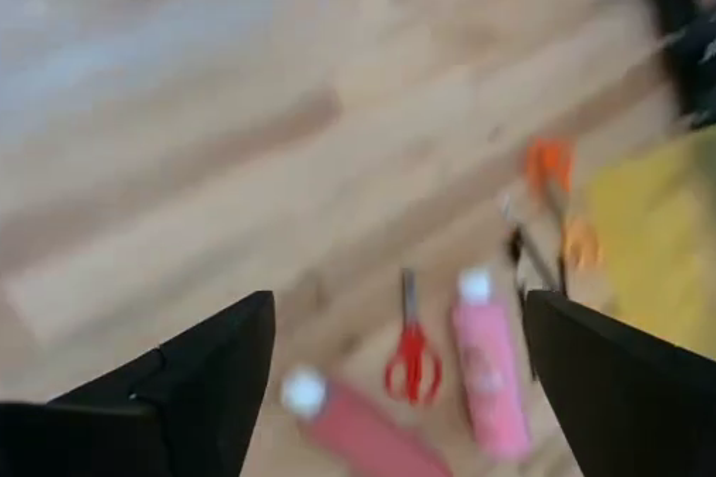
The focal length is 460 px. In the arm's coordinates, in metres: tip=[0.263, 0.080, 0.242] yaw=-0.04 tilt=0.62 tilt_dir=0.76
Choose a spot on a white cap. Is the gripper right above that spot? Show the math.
White cap: pixel (304, 385)
Spot straight below the gripper: (228, 284)
Gap right in the picture ≈ 0.051 m
Gap up in the picture ≈ -0.074 m
Picture right, in the arm's axes = (cos(yaw), sin(yaw)) = (cos(-0.04), sin(-0.04)) = (0.999, -0.040)
Picture up, in the arm's axes = (-sin(yaw), cos(yaw)) = (0.040, 0.999)
Move = gap right * picture right + gap up * picture up = 0.051 * (0.999, -0.040) + (-0.074) * (0.040, 0.999) = (0.048, -0.076) m
Target = tip + move = (0.263, 0.080) + (0.048, -0.076) = (0.311, 0.004) m
Distance to move = sqrt(0.048^2 + (-0.076)^2) = 0.090 m
Lined up (within 0.02 m)? 0.090 >= 0.02, so no
